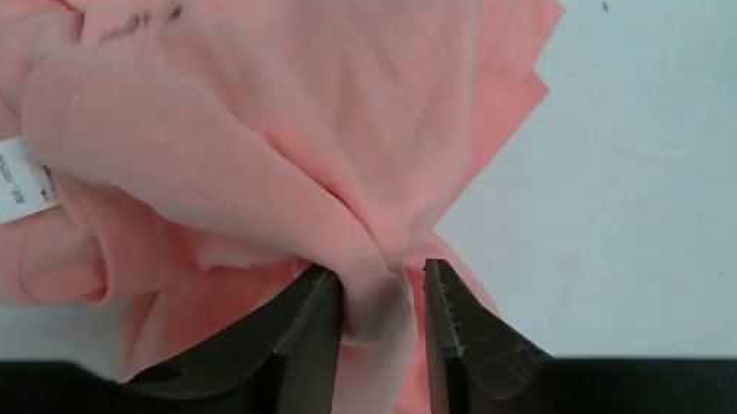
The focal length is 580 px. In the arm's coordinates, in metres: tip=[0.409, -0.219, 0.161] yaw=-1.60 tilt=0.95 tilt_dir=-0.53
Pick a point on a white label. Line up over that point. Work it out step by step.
White label: at (12, 179)
Spot straight below the gripper: (371, 267)
Error right in the image ≈ -0.082 m
Error up in the image ≈ 0.022 m
Image right, in the arm's axes = (cos(yaw), sin(yaw)) = (cos(-1.60), sin(-1.60)) = (-0.029, -1.000)
Image up, in the arm's axes = (-sin(yaw), cos(yaw)) = (1.000, -0.029)
Move = error right · image right + error up · image up = -0.082 · (-0.029, -1.000) + 0.022 · (1.000, -0.029) = (0.024, 0.081) m
New position = tip + move = (0.409, -0.219) + (0.024, 0.081) = (0.433, -0.138) m
Distance to move = √(0.024² + 0.081²) = 0.084 m
Lined up before the move (within 0.02 m)? 0.084 ≥ 0.02, so no
